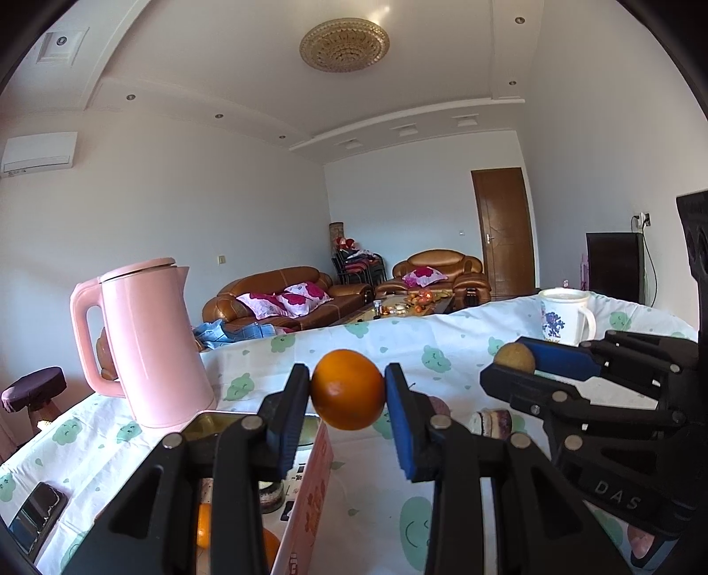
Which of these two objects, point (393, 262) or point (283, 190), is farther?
point (393, 262)

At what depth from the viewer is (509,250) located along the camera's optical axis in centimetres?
370.4

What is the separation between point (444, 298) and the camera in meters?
2.38

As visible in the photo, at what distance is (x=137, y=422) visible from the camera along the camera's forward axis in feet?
0.91

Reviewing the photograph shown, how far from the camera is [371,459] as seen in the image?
9.02 inches

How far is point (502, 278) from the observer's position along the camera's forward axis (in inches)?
150.76

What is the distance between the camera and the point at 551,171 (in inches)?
93.38

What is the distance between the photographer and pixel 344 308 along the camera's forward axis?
3.10 m

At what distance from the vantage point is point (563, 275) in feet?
8.59

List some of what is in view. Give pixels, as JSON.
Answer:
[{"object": "phone", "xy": [32, 518]}]

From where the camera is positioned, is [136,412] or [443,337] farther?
[443,337]

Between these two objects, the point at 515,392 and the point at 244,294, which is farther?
the point at 244,294

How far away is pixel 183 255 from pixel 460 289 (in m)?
3.17

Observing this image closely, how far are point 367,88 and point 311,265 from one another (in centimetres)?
276.4

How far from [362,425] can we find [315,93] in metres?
3.44

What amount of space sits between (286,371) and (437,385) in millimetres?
234

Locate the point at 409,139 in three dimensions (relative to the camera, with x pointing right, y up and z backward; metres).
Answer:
(1.048, 2.744, -3.861)

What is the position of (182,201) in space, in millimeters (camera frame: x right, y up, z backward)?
(-1707, 1055, -2291)
